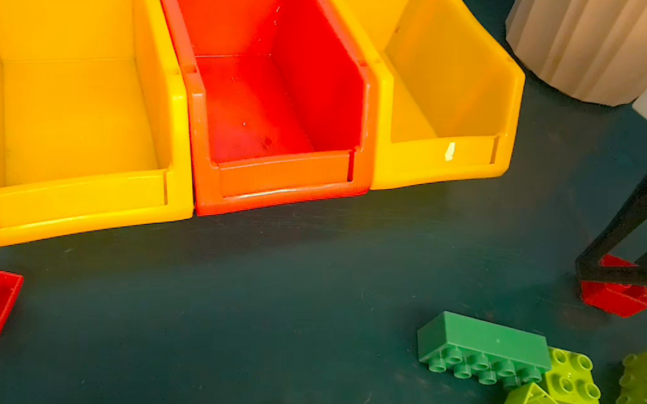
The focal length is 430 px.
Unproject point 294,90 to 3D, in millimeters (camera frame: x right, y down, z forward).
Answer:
(-26, -82, 344)

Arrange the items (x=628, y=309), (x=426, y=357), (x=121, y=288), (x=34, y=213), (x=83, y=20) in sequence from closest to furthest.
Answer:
(x=34, y=213), (x=121, y=288), (x=426, y=357), (x=83, y=20), (x=628, y=309)

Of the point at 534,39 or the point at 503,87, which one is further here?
the point at 534,39

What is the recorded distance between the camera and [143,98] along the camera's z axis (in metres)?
0.303

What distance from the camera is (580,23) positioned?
433 millimetres

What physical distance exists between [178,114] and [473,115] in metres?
0.228

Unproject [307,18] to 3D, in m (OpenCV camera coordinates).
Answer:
(-0.015, -0.124, 0.316)

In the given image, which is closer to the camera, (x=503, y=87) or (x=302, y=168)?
(x=302, y=168)

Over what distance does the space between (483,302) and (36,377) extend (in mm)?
273

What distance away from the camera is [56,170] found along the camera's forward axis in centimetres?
24.7

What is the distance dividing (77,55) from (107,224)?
15.7 cm

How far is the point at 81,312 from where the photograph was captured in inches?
8.28

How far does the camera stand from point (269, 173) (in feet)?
0.832

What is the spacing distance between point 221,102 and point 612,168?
354mm

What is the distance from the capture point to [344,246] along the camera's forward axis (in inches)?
11.51

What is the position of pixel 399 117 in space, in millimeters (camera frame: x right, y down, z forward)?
(59, -66, 378)

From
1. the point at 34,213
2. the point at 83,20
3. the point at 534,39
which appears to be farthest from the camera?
the point at 534,39

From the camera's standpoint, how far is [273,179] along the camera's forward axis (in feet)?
0.843

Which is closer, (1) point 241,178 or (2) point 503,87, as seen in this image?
(1) point 241,178

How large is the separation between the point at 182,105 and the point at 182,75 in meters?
0.017

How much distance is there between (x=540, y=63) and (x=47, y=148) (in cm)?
45.2

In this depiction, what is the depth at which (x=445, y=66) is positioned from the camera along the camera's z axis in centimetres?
36.7

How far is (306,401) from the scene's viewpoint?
0.230 metres
